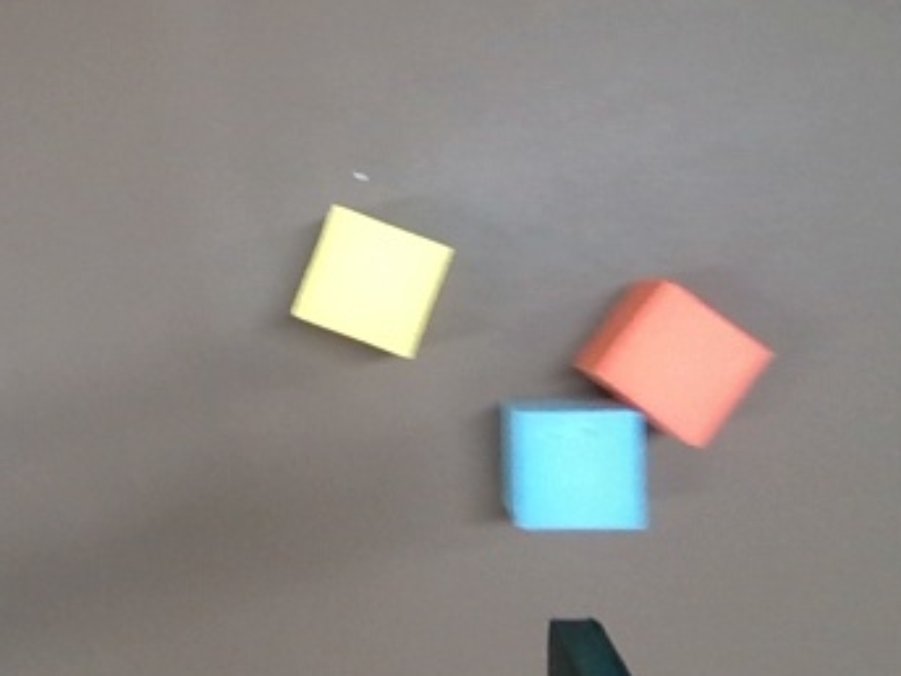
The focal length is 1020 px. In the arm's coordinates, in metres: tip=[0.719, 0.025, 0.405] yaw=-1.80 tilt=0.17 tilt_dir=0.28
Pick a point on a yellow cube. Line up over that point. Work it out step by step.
Yellow cube: at (373, 281)
Spot straight below the gripper: (354, 403)
Offset right in the image ≈ 0.012 m
Offset up in the image ≈ 0.066 m
Image right, in the arm's axes = (cos(yaw), sin(yaw)) = (cos(-1.80), sin(-1.80)) = (-0.227, -0.974)
Image up, in the arm's axes = (-sin(yaw), cos(yaw)) = (0.974, -0.227)
Move = offset right · image right + offset up · image up = 0.012 · (-0.227, -0.974) + 0.066 · (0.974, -0.227) = (0.062, -0.027) m
New position = tip + move = (0.719, 0.025) + (0.062, -0.027) = (0.781, -0.002) m
Distance to move = √(0.062² + (-0.027)²) = 0.068 m
Lined up already (within 0.02 m)? 0.068 ≥ 0.02, so no
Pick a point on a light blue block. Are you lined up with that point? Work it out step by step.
Light blue block: at (569, 451)
Spot straight below the gripper: (354, 403)
Offset right in the image ≈ 0.109 m
Offset up in the image ≈ -0.020 m
Image right, in the arm's axes = (cos(yaw), sin(yaw)) = (cos(-1.80), sin(-1.80)) = (-0.227, -0.974)
Image up, in the arm's axes = (-sin(yaw), cos(yaw)) = (0.974, -0.227)
Move = offset right · image right + offset up · image up = 0.109 · (-0.227, -0.974) + (-0.020) · (0.974, -0.227) = (-0.044, -0.102) m
New position = tip + move = (0.719, 0.025) + (-0.044, -0.102) = (0.675, -0.077) m
Distance to move = √((-0.044)² + (-0.102)²) = 0.111 m
Lined up (within 0.02 m)? 0.111 ≥ 0.02, so no
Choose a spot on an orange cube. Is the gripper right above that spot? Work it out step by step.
Orange cube: at (669, 357)
Spot straight below the gripper: (354, 403)
Offset right in the image ≈ 0.158 m
Offset up in the image ≈ 0.027 m
Image right, in the arm's axes = (cos(yaw), sin(yaw)) = (cos(-1.80), sin(-1.80)) = (-0.227, -0.974)
Image up, in the arm's axes = (-sin(yaw), cos(yaw)) = (0.974, -0.227)
Move = offset right · image right + offset up · image up = 0.158 · (-0.227, -0.974) + 0.027 · (0.974, -0.227) = (-0.010, -0.160) m
New position = tip + move = (0.719, 0.025) + (-0.010, -0.160) = (0.709, -0.135) m
Distance to move = √((-0.010)² + (-0.160)²) = 0.160 m
Lined up (within 0.02 m)? 0.160 ≥ 0.02, so no
